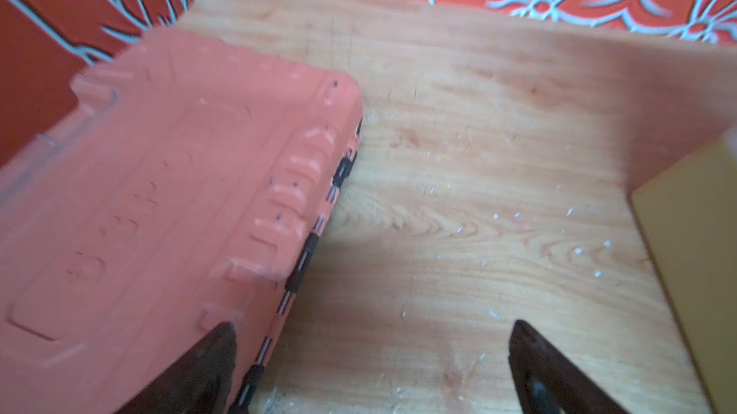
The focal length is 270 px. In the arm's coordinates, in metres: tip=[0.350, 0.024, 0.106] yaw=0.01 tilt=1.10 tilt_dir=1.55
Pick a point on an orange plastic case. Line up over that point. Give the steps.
Orange plastic case: at (145, 198)
Where the gripper would land: (363, 360)
Offset right in the picture ≈ -0.122 m
Offset up in the picture ≈ 0.066 m
Picture right, in the arm's axes = (cos(yaw), sin(yaw)) = (cos(0.01), sin(0.01)) = (1.000, 0.010)
Picture up, in the arm's axes = (-sin(yaw), cos(yaw)) = (-0.010, 1.000)
Move = offset right × picture right + offset up × picture up = -0.122 × (1.000, 0.010) + 0.066 × (-0.010, 1.000) = (-0.123, 0.065) m
New position = tip + move = (0.350, 0.024) + (-0.123, 0.065) = (0.227, 0.089) m
Length of the move = √((-0.123)² + 0.065²) = 0.139 m
Lined up to begin with (within 0.02 m)? 0.139 ≥ 0.02, so no
